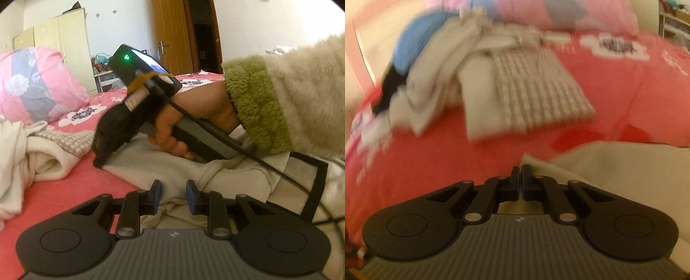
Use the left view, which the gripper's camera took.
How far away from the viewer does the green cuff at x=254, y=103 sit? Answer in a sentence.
The green cuff at x=254, y=103 has a depth from the camera of 132 mm.
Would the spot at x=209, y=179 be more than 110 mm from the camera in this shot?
yep
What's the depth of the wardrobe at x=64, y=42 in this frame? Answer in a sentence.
The estimated depth of the wardrobe at x=64, y=42 from the camera is 1330 mm.
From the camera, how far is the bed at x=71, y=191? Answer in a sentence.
The estimated depth of the bed at x=71, y=191 from the camera is 192 mm.
